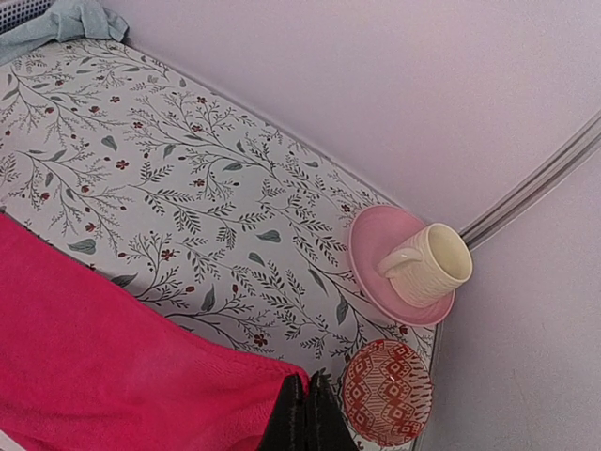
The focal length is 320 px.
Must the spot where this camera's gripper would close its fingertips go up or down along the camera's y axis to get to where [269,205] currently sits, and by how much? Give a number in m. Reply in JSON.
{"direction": "up", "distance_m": 0.077}

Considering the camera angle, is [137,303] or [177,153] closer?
[137,303]

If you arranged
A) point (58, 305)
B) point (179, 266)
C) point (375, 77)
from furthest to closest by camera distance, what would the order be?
point (375, 77) > point (179, 266) > point (58, 305)

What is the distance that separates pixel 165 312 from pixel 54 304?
0.385 ft

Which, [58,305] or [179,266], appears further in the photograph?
[179,266]

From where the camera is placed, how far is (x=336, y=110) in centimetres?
49.8

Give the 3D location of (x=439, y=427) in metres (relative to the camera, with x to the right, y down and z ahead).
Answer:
(0.189, 0.279, 0.350)

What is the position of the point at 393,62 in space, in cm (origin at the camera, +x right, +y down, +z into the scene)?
(13.3, -23.2, 41.0)

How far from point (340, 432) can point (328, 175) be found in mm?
471

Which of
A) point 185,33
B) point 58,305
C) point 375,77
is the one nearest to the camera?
point 58,305

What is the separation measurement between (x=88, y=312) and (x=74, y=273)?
4.3cm

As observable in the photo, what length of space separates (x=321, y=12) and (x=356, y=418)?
20.13 inches

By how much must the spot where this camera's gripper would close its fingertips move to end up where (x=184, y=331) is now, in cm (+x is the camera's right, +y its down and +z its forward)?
(-10.3, 4.1, 16.0)

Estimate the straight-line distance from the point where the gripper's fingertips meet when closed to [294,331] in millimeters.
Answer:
260

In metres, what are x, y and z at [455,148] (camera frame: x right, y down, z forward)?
(0.245, -0.119, 0.462)

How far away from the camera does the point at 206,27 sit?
0.464 metres

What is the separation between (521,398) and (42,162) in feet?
2.132

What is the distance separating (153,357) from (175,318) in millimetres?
56

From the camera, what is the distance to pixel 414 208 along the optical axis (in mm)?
564

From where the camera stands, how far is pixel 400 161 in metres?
0.517

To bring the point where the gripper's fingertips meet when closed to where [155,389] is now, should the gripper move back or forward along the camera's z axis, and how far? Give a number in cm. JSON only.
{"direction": "forward", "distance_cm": 13.9}

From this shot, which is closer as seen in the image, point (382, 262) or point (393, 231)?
point (382, 262)

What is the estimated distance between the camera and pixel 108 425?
20.5 cm

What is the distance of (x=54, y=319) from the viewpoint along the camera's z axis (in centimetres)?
23.5

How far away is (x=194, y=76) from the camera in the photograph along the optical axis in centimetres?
53.4

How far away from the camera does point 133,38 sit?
0.514 meters

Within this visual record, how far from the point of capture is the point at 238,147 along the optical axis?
467 mm
